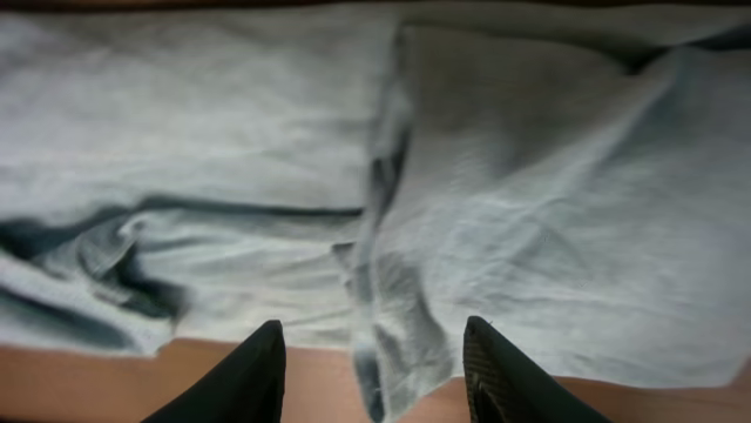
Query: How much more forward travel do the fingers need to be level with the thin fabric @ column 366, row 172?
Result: approx. 2.5 inches
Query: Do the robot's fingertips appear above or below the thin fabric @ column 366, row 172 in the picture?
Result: below
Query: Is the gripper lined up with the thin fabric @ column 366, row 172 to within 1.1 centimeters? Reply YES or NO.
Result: NO
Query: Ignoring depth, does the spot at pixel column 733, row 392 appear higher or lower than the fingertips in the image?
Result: lower
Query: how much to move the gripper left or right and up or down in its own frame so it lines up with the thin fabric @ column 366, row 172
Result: left by 0.1 inches, up by 1.0 inches
